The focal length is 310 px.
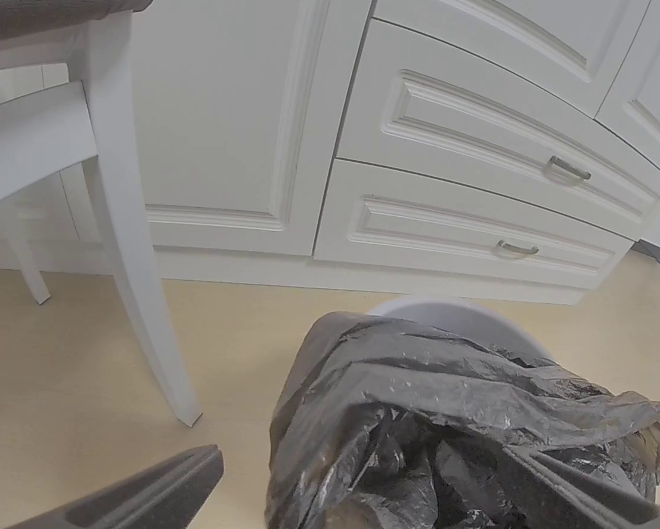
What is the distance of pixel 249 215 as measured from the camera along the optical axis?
0.469m

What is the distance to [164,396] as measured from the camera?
37.6 cm

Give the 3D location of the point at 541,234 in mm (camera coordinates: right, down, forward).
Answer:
(424, -70, 541)

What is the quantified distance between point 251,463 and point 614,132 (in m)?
0.775

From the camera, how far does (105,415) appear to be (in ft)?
1.098

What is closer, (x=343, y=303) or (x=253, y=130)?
(x=253, y=130)

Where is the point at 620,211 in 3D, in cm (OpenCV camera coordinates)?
(63.1, -13.6, 50.6)

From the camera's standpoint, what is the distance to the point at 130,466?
0.295m

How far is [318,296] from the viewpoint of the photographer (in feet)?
1.908

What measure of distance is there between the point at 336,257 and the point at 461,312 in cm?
29.7

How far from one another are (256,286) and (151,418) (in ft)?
0.950

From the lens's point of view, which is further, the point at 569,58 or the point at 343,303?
the point at 343,303

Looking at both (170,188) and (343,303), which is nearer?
(170,188)

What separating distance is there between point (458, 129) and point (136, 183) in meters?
0.401

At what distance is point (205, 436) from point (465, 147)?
21.12 inches

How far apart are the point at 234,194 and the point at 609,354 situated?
967mm

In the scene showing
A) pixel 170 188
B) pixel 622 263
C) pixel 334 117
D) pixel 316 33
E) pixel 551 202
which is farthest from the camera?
pixel 622 263

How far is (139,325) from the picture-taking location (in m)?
0.227

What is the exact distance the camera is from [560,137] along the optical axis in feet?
1.326

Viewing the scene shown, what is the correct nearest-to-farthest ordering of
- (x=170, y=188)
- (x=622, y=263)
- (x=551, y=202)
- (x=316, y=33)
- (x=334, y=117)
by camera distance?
(x=316, y=33) < (x=334, y=117) < (x=170, y=188) < (x=551, y=202) < (x=622, y=263)

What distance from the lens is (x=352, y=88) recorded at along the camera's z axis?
358 millimetres

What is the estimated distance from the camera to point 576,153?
42.1 centimetres

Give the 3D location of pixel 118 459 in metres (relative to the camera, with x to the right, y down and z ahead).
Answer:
(-0.269, 0.230, 0.297)
